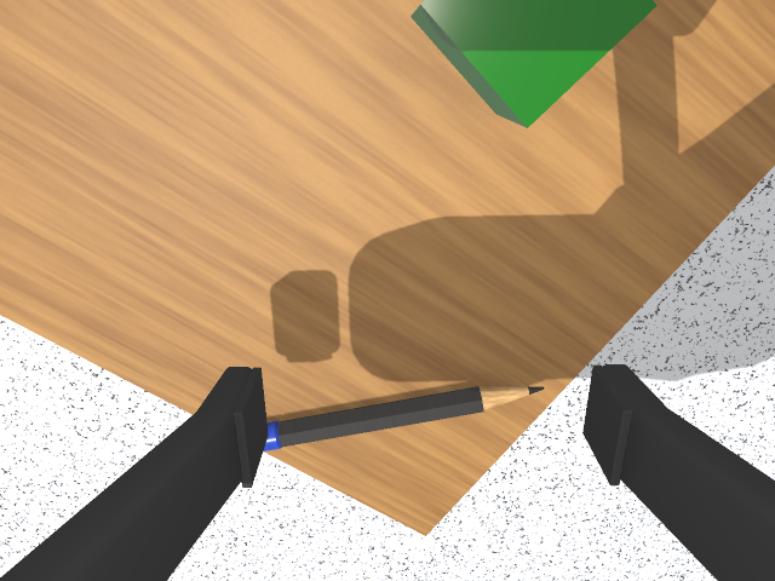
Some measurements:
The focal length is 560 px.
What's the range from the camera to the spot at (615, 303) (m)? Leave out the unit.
0.184

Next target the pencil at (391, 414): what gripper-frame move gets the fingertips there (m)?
left 0.009; down 0.025; forward 0.029

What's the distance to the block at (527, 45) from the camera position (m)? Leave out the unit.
0.121

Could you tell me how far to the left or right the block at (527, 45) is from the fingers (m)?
right 0.020

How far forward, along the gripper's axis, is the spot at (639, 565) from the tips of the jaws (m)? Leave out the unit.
0.040

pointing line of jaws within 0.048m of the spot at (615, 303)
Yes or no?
No

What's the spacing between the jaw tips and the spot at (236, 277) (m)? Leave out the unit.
0.072

